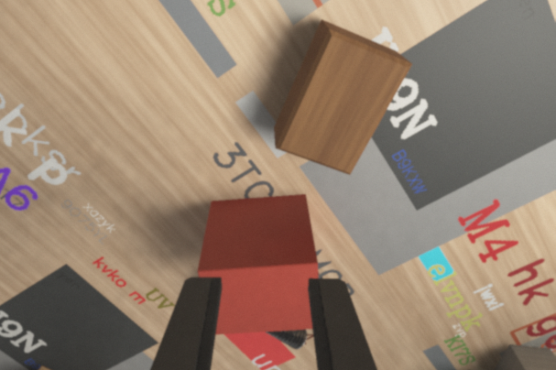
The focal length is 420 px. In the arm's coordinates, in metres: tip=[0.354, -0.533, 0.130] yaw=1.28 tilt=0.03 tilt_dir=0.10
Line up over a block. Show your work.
Block: pixel (260, 263)
Going straight down, the gripper lands at: (263, 143)
Error right in the image ≈ -0.001 m
Error up in the image ≈ -0.027 m
Image right, in the arm's axes = (cos(yaw), sin(yaw)) = (cos(1.28), sin(1.28)) = (0.287, 0.958)
Image up, in the arm's axes = (-sin(yaw), cos(yaw)) = (-0.958, 0.287)
Move = error right × image right + error up × image up = -0.001 × (0.287, 0.958) + (-0.027) × (-0.958, 0.287) = (0.026, -0.009) m
Target = tip + move = (0.354, -0.533) + (0.026, -0.009) = (0.380, -0.542) m
Length of the move = √(0.026² + (-0.009)²) = 0.028 m
Lined up to begin with (within 0.02 m)? 0.028 ≥ 0.02, so no
